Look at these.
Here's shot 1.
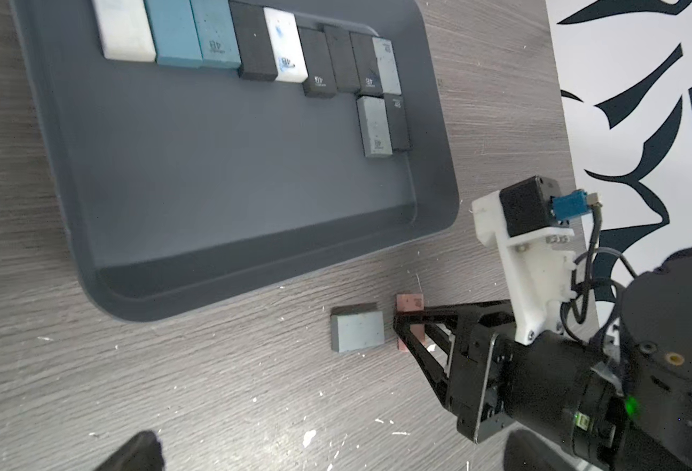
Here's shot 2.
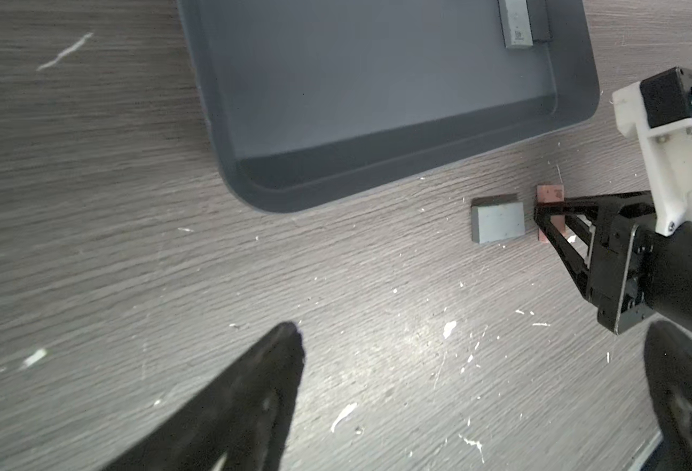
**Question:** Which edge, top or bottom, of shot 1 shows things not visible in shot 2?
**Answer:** top

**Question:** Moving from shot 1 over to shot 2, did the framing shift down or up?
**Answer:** down

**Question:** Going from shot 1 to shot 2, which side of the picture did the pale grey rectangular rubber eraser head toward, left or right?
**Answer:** right

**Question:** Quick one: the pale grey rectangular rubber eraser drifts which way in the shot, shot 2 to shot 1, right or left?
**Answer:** left

